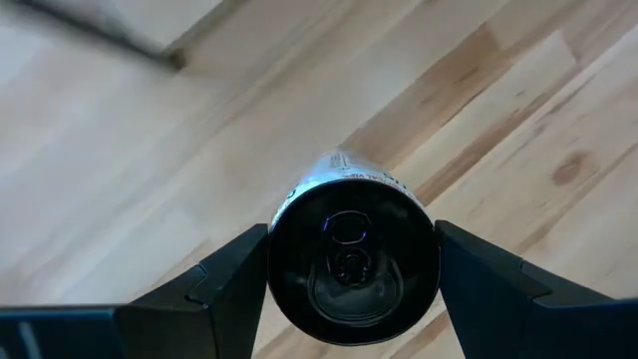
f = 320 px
The range from the camera to the surface at 26,337 is 4 centimetres.
The surface at 192,58 has a depth from the camera of 23 centimetres.
A straight line from the surface at 441,164 to the surface at 192,58 would be 21 centimetres long.
From the viewpoint of this photo, the surface at 448,213 is 27 centimetres away.
The surface at 364,45 sits 24 centimetres from the camera.
The actual distance between the surface at 435,96 and the surface at 364,45 is close to 7 centimetres.
